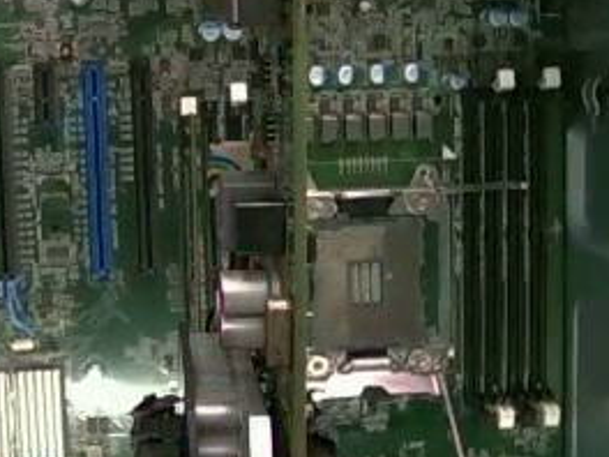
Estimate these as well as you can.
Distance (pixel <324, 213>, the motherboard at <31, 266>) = 5.1 inches
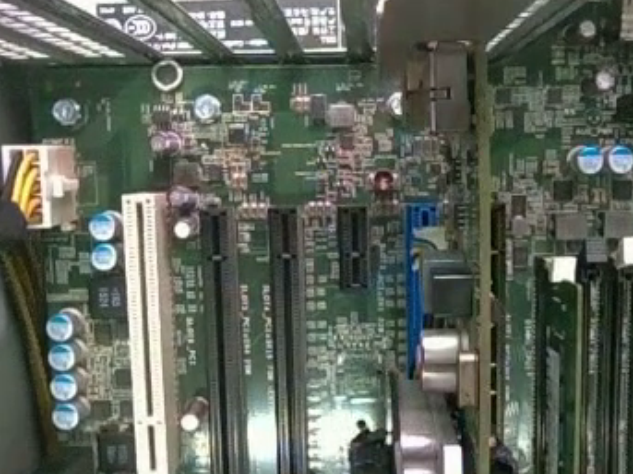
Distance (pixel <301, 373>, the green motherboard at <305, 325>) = 0.6 inches
